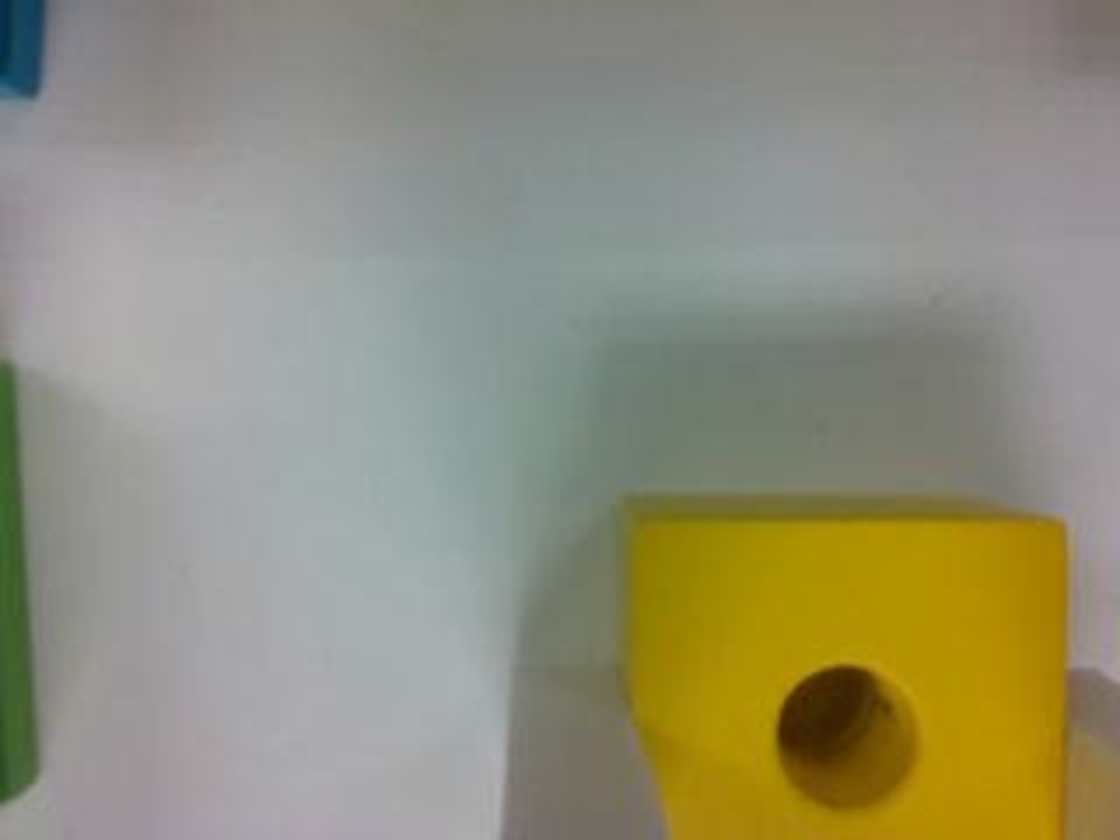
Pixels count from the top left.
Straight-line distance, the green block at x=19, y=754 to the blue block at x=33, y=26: 100 millimetres.
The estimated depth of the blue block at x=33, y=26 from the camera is 147 millimetres.
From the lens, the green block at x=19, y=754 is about 149 millimetres away.
